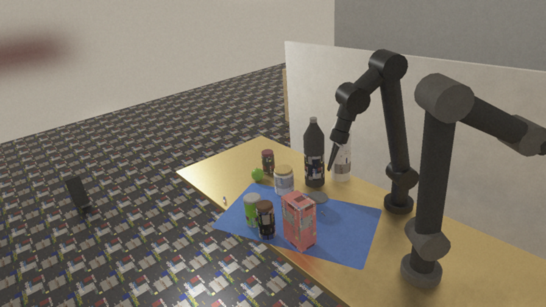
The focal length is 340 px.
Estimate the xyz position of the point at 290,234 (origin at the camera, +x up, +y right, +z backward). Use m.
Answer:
(-0.277, 0.062, -1.167)

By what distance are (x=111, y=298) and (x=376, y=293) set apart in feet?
5.642

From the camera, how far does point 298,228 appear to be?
110.6 cm

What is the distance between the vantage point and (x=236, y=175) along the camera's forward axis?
1633mm

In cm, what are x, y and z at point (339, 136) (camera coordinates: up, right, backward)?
(5.7, 21.7, -110.8)

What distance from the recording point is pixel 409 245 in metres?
1.141

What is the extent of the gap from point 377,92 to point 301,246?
0.831 m

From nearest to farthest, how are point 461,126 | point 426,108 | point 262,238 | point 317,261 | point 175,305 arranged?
point 426,108, point 317,261, point 262,238, point 461,126, point 175,305

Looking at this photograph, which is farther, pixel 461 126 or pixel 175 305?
pixel 175 305

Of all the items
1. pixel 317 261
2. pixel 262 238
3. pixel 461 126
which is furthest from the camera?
pixel 461 126

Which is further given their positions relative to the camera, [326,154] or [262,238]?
[326,154]

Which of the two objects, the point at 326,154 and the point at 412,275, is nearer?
the point at 412,275

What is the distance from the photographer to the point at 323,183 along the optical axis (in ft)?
4.898

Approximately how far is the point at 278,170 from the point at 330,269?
0.479m

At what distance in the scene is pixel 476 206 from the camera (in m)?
1.403

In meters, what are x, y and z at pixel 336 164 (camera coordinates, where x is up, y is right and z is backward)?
(-0.046, 0.277, -1.478)

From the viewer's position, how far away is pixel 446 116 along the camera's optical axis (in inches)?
29.19

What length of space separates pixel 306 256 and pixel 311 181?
1.351ft

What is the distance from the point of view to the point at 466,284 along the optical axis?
0.988m

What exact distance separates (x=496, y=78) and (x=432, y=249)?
26.55 inches

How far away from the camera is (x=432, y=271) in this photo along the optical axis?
0.994m

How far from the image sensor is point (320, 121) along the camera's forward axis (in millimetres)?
1931

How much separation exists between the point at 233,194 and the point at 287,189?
248mm
